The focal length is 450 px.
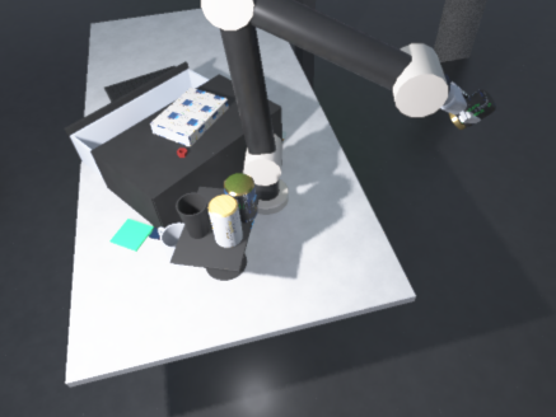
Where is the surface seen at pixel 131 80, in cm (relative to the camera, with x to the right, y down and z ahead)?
(-59.3, -51.8, 182.5)

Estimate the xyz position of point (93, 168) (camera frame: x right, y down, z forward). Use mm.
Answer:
(-605, -132, 1486)

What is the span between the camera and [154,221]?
1.31 meters

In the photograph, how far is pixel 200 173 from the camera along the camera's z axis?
4.270 feet

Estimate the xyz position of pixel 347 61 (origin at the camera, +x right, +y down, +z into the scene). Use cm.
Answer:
(14.2, -29.8, 90.5)

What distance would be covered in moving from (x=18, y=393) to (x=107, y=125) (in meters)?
1.04

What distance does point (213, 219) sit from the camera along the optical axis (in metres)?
1.01

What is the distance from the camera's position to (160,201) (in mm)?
1234

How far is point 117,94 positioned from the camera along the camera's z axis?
1.77 meters

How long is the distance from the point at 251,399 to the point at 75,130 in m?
1.10

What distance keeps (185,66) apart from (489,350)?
155.9 cm

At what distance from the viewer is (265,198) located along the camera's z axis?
1347 millimetres

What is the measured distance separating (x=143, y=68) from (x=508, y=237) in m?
1.78

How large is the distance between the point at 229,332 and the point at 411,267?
1085mm

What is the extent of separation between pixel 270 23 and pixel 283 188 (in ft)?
1.89

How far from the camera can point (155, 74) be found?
6.067ft

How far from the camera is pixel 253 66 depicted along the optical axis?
101.5 cm

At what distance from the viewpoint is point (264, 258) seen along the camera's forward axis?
1.26 meters
